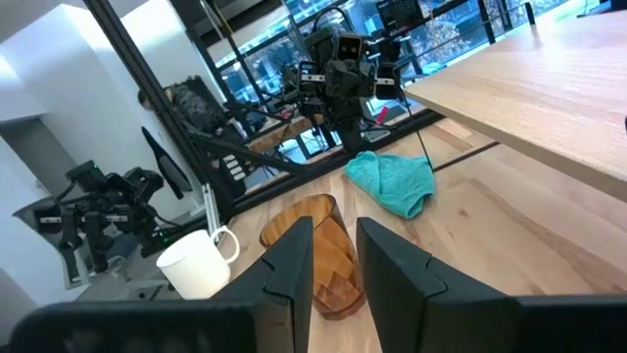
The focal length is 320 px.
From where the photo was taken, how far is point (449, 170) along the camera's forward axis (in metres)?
0.510

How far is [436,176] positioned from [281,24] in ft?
16.053

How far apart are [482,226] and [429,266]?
1.102 ft

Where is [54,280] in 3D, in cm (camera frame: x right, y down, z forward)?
(-272.1, 110.5, 333.8)

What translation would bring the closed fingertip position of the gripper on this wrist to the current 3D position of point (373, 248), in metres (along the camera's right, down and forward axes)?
(0.006, 0.002, -0.020)

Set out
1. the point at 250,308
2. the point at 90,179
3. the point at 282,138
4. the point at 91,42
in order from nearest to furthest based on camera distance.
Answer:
the point at 250,308 < the point at 90,179 < the point at 282,138 < the point at 91,42

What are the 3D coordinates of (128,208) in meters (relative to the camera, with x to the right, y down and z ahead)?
(-0.456, 0.080, 0.790)

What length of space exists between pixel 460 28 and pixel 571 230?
15.252 ft

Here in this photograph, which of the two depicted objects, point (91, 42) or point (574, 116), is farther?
point (91, 42)

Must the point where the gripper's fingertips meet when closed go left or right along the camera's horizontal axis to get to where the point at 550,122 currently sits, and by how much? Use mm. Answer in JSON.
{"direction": "right", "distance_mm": 135}

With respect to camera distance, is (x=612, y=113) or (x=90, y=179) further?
(x=90, y=179)

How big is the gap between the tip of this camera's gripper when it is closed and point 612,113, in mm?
172

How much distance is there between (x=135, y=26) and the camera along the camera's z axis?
421.1 cm

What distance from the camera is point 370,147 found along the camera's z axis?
0.749 meters

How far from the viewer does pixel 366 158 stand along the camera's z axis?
683 mm

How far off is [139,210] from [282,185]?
0.377 metres

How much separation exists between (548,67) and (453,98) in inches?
3.20

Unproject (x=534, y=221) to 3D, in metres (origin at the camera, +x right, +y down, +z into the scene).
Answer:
(0.232, 0.047, 0.332)

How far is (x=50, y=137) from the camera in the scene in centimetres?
428.2

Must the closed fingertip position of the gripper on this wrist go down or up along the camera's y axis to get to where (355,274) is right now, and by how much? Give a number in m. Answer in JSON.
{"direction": "down", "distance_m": 0.084}

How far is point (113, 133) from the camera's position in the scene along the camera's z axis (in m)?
4.305

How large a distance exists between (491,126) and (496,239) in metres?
0.159

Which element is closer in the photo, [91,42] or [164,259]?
[164,259]

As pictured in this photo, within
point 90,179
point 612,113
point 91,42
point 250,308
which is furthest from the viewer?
point 91,42

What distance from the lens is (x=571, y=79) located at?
0.758 feet

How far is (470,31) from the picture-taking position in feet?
13.670

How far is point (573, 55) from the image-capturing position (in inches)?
10.58
